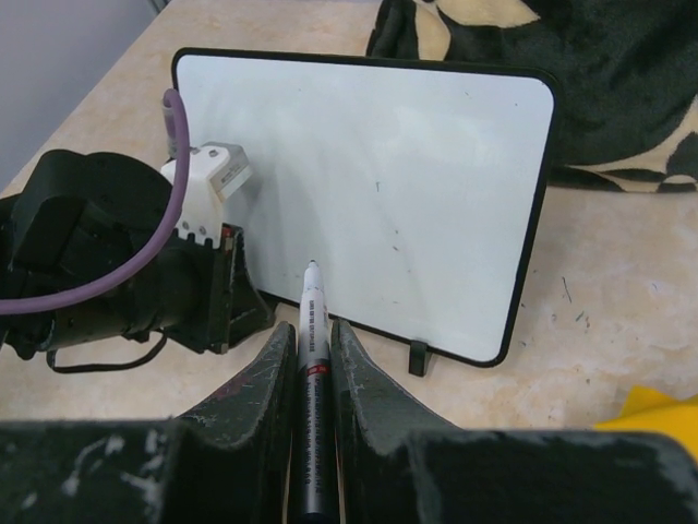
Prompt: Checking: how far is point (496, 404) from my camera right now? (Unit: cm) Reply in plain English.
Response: Point (496, 404) lies at roughly 37.0 cm from the camera.

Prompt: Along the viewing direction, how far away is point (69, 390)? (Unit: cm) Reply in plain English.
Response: Along the camera's viewing axis, point (69, 390) is 45.8 cm out.

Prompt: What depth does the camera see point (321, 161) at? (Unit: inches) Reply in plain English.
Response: In this image, the depth of point (321, 161) is roughly 14.0 in.

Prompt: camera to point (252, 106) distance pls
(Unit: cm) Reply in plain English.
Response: In camera coordinates, point (252, 106) has a depth of 36.2 cm.

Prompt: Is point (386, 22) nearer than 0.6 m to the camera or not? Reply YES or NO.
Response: YES.

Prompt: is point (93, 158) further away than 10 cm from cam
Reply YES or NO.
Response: YES.

